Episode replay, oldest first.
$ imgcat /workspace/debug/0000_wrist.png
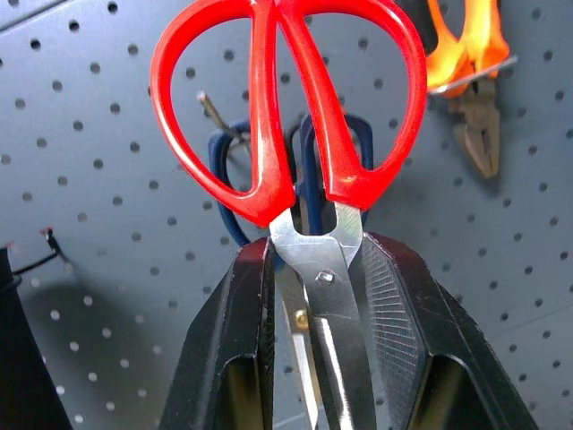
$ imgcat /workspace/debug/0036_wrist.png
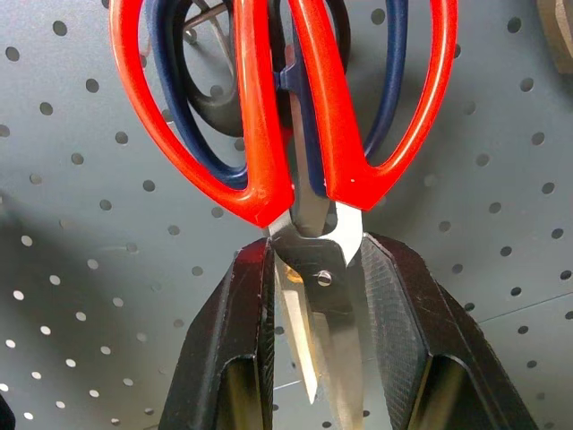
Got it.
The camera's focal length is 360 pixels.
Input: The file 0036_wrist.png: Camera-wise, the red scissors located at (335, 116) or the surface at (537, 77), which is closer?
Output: The red scissors located at (335, 116)
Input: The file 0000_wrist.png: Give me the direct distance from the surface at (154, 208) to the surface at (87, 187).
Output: 46 millimeters
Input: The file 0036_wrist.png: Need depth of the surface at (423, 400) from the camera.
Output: 65 millimeters
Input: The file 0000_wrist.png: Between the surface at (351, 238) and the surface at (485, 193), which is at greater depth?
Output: The surface at (485, 193)
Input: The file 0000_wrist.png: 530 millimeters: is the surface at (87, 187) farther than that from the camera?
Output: No
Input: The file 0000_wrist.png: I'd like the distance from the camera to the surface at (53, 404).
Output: 192 millimeters
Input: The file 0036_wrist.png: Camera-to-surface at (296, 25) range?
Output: 75 millimeters
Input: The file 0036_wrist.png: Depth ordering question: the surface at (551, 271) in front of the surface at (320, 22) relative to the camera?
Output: No
